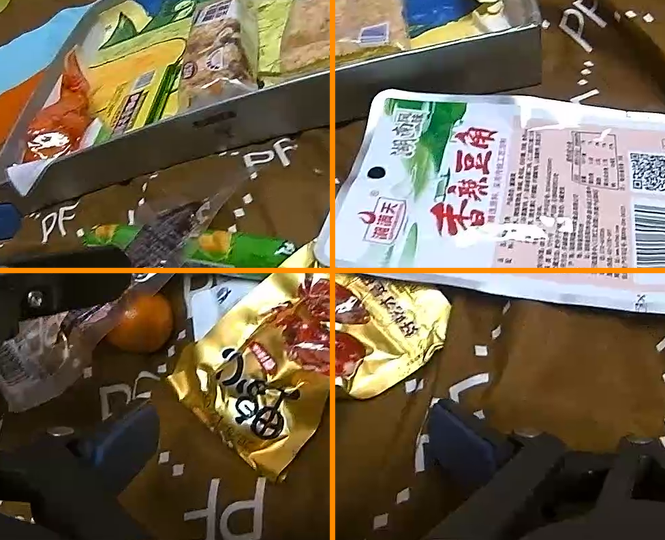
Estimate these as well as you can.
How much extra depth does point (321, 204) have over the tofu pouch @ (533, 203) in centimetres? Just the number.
4.6
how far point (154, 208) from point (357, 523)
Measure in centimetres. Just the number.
18.9
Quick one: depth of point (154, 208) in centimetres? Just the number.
25.7
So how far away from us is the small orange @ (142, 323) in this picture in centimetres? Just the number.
20.3
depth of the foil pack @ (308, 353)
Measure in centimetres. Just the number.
17.4
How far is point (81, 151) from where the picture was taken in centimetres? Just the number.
26.2
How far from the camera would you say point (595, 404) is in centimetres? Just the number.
13.1
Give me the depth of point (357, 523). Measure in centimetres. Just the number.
14.1
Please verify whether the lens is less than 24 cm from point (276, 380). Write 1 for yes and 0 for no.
1
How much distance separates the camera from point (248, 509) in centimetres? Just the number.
15.9
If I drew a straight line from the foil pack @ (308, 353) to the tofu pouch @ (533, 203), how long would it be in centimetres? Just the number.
9.8
